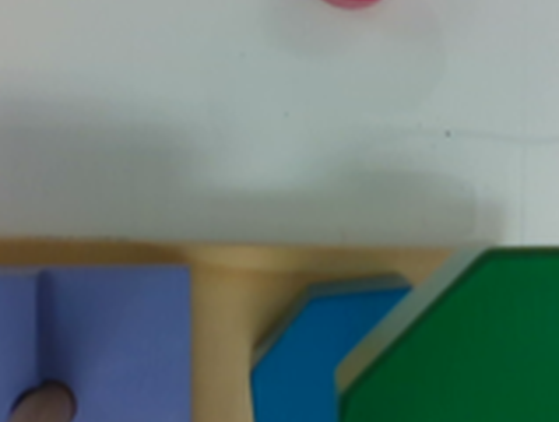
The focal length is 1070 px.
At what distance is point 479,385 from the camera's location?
0.107 m

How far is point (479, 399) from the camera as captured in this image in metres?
0.107

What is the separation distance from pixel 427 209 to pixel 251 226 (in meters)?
0.058

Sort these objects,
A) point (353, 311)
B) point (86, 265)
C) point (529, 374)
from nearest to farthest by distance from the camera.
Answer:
point (529, 374) → point (353, 311) → point (86, 265)

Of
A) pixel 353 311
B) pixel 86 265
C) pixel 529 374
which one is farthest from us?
pixel 86 265

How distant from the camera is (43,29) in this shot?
1.129ft

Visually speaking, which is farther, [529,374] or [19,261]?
[19,261]

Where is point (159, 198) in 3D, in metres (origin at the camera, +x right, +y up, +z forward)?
(-0.039, 0.004, 0.348)

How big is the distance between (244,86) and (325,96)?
0.026 metres

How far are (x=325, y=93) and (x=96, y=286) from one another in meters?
0.099

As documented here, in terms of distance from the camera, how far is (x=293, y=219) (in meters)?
0.349

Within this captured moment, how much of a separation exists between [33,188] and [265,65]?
8.4 cm

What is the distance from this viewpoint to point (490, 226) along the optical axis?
1.150 feet

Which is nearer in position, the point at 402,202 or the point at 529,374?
the point at 529,374

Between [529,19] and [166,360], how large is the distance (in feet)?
0.519

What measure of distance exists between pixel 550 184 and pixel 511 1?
0.198ft

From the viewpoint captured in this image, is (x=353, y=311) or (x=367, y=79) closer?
(x=353, y=311)

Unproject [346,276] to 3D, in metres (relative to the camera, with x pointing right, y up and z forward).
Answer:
(0.021, -0.020, 0.333)

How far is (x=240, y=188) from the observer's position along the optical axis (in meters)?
0.348

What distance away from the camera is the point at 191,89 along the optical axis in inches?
13.63

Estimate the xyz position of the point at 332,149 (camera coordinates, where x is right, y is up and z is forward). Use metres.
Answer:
(0.017, 0.020, 0.348)

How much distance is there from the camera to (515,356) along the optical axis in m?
0.107

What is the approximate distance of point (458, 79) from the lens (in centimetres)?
34.7
